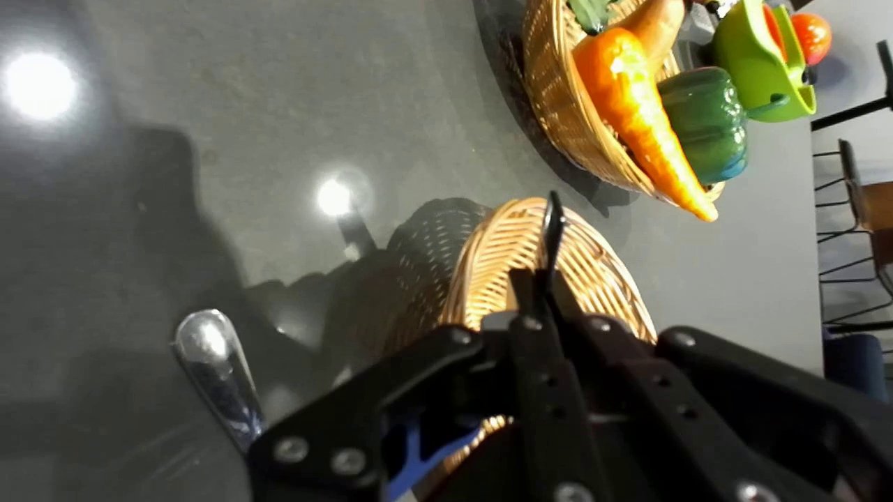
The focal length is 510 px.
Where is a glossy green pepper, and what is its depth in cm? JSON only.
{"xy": [699, 95], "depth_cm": 34.8}
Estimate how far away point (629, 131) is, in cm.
31.3
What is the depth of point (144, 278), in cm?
17.5
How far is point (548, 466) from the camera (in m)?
0.073
